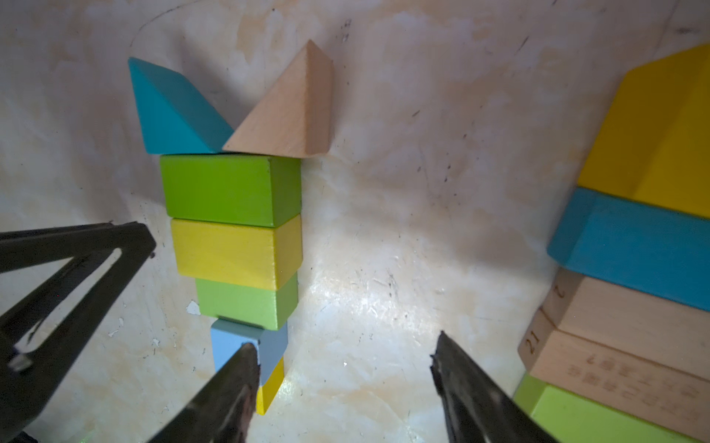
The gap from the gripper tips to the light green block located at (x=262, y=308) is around 6 cm.
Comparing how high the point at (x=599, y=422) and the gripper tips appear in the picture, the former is lower.
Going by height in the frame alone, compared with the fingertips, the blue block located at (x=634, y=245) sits higher.
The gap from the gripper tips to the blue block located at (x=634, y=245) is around 11 cm.
